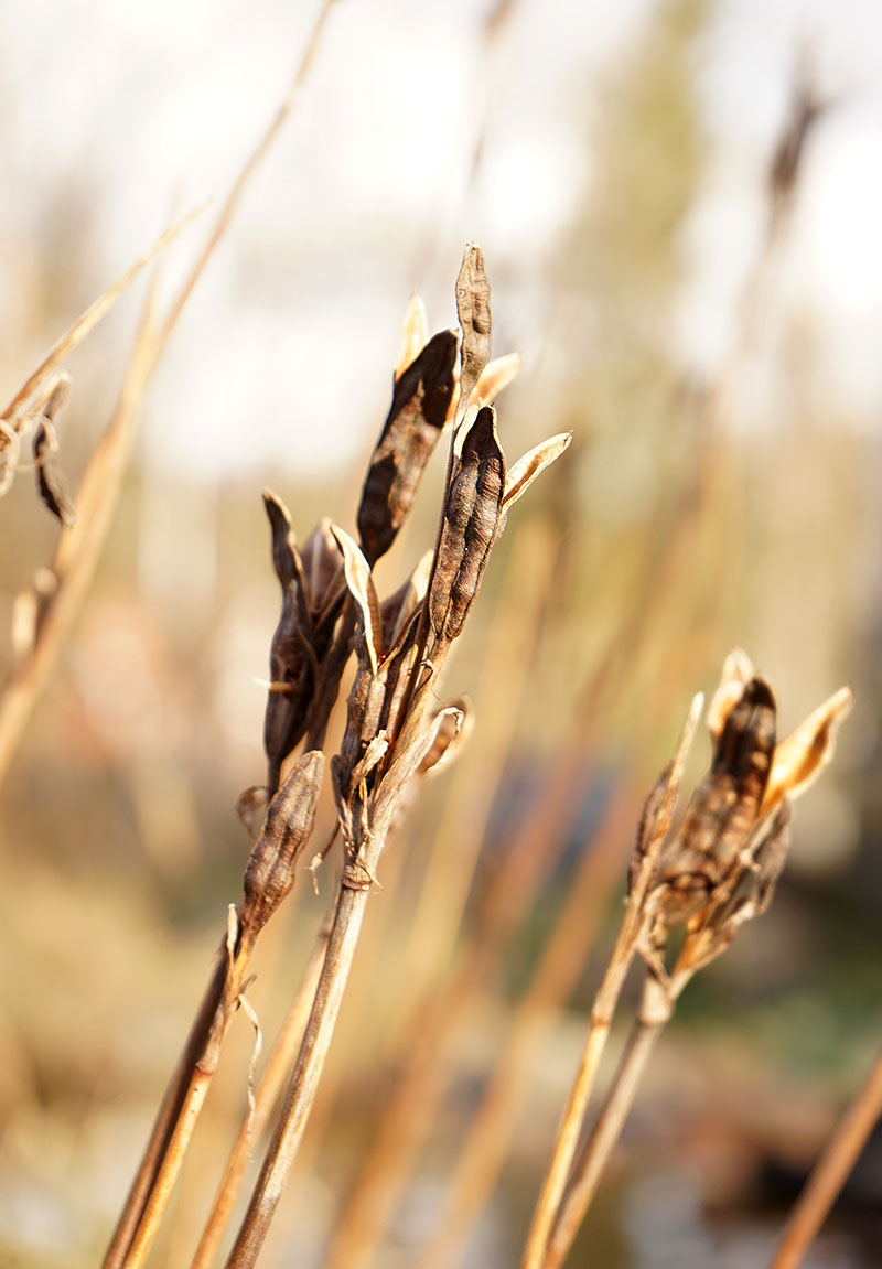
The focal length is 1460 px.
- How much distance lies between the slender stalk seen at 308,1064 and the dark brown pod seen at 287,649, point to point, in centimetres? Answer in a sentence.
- The 3D distance between the slender stalk seen at 308,1064 and the dark brown pod seen at 287,649 comes to 7 cm.
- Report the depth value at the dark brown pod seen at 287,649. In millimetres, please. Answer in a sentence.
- The z-distance from the camera to the dark brown pod seen at 287,649 is 268 mm.
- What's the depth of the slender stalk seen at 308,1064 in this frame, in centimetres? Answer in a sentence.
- The z-distance from the camera to the slender stalk seen at 308,1064 is 24 cm.
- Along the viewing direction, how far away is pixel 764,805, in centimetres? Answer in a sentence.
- From where the picture was taken, pixel 764,805 is about 28 cm away.
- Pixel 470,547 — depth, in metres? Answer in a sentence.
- Seen from the camera, pixel 470,547 lies at a depth of 0.23 m.
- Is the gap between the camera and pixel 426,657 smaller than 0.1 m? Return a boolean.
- false
